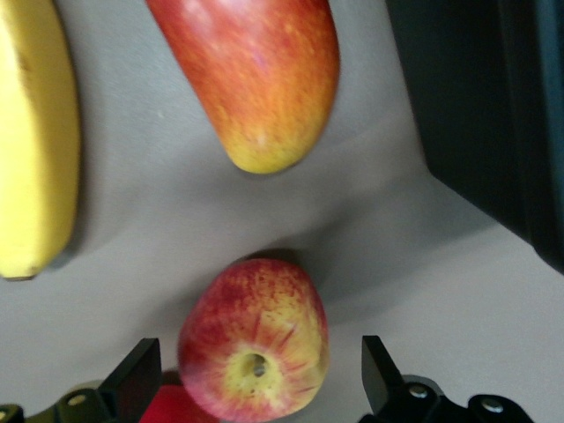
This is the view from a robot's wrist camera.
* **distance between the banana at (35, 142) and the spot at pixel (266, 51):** 10.2 cm
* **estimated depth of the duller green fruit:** no duller green fruit in view
